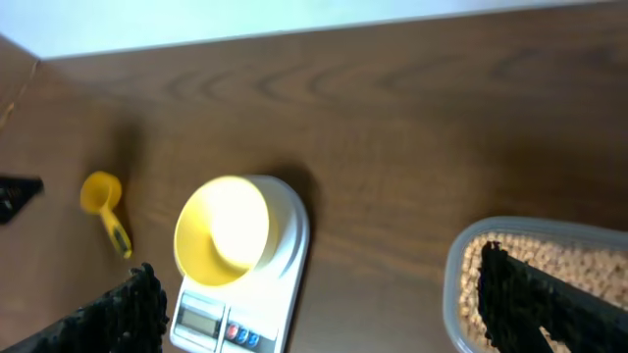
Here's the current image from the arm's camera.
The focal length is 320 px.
Q: lateral offset of the pale-yellow bowl at pixel <223, 236> from the end effector's fingertips. Answer in a sentence. -> For the fingers to line up with the pale-yellow bowl at pixel <223, 236>, the hand should shift 10.7 centimeters left.
Q: lateral offset of the scale at pixel <234, 317> from the end effector's fingertips. Answer in a sentence. -> For the fingers to line up with the scale at pixel <234, 317>, the hand should shift 9.0 centimeters left.
From what the wrist cam shows, up or down to be dead-on the scale at pixel <234, 317>? Answer in a sentence. -> To point straight at the scale at pixel <234, 317>, the robot's hand shifts in its camera picture down.
If we only count the gripper's forward direction, how far is the scale at pixel <234, 317> from the fingertips? Answer in a sentence. -> The gripper's remaining advance to be level with the scale at pixel <234, 317> is 19.2 centimeters.
